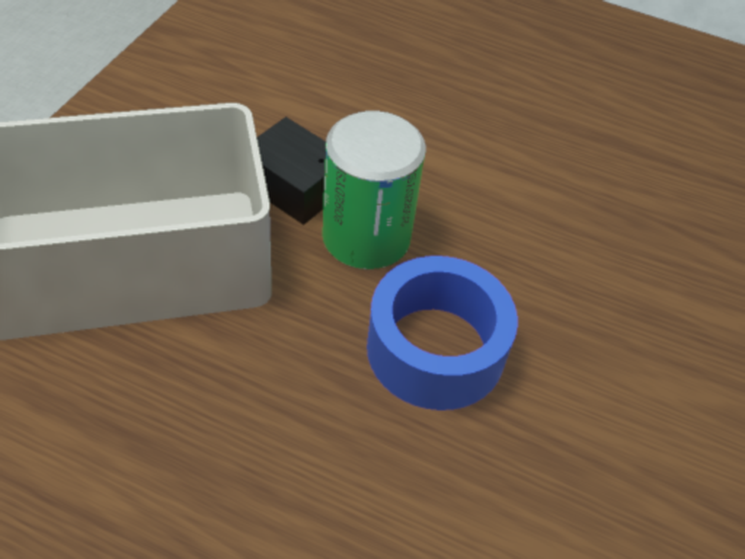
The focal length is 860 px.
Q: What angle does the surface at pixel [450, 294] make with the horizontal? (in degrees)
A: 90 degrees
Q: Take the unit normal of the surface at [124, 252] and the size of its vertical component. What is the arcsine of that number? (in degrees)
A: 0 degrees
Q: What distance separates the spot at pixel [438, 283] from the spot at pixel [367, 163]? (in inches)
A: 4 inches
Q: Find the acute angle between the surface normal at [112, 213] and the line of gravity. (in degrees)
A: 2 degrees
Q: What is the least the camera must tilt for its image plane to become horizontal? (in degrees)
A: 39 degrees
